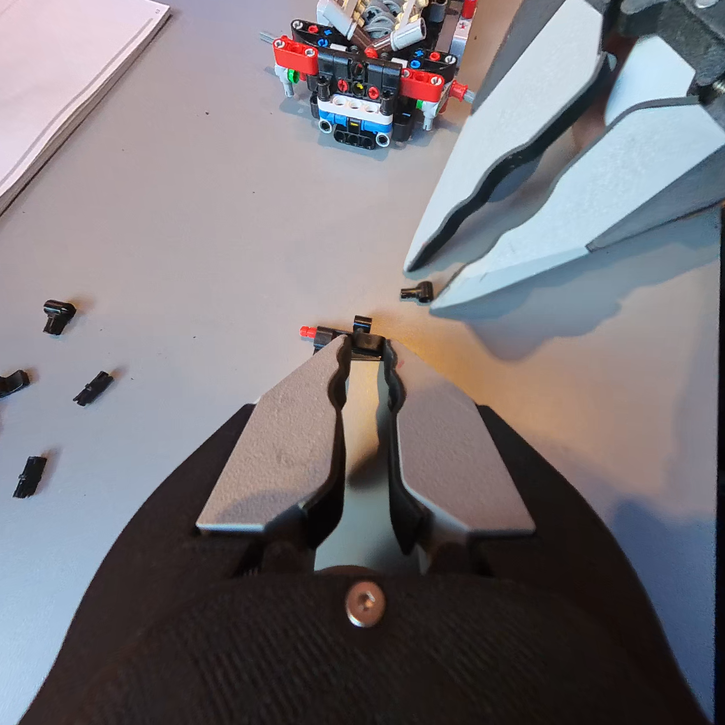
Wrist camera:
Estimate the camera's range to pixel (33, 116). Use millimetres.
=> 187 millimetres.
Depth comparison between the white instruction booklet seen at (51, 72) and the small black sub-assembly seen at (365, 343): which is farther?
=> The white instruction booklet.
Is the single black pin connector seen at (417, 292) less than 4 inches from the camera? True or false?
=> False.
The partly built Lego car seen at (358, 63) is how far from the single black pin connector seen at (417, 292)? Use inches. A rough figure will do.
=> 4 inches.
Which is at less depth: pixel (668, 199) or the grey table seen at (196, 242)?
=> Pixel (668, 199).
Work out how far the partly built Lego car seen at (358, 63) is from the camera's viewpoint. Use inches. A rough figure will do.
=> 6 inches.
